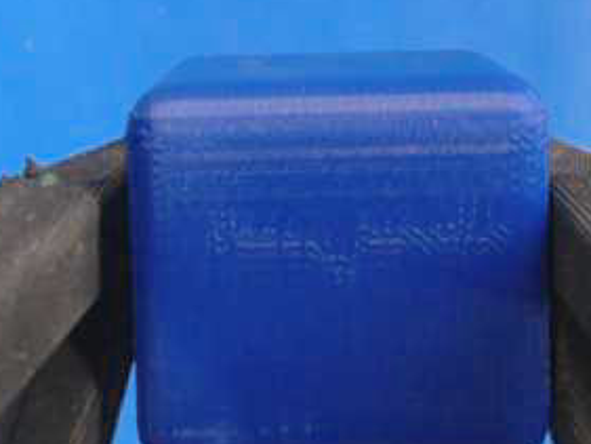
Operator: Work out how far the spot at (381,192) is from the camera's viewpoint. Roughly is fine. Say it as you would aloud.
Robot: one hundred thirty-two millimetres
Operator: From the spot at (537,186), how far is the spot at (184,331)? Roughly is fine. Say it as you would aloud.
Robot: thirty-eight millimetres
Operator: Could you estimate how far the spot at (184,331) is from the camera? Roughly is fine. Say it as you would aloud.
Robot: one hundred thirty-five millimetres
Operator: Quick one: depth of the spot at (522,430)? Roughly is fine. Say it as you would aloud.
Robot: one hundred thirty-seven millimetres
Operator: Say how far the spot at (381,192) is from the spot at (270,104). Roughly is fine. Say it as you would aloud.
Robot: fourteen millimetres
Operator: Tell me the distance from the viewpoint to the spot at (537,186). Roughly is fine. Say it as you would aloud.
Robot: one hundred thirty-three millimetres
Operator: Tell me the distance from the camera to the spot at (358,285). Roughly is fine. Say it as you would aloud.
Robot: one hundred thirty-four millimetres
